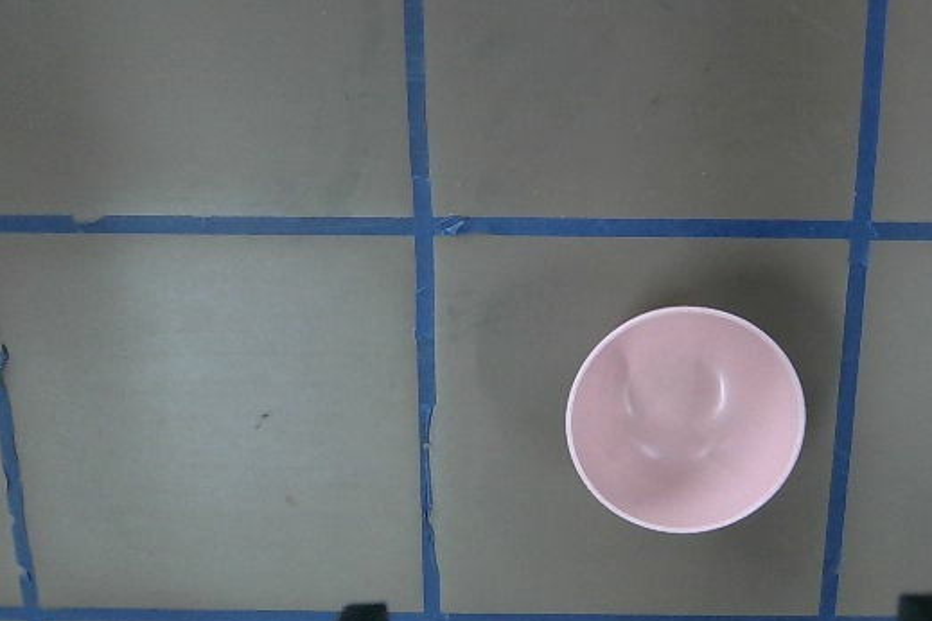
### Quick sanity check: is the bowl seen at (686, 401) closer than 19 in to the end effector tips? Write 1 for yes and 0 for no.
1

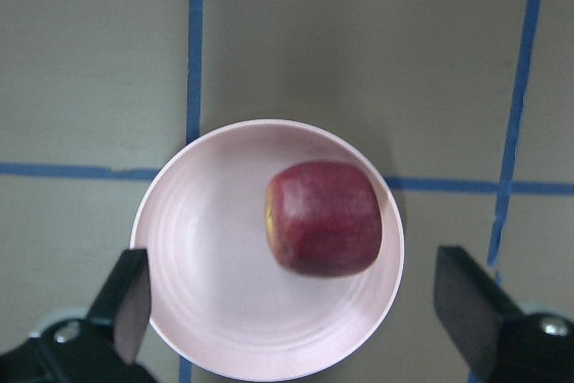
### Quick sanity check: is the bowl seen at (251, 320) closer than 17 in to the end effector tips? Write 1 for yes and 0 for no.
1

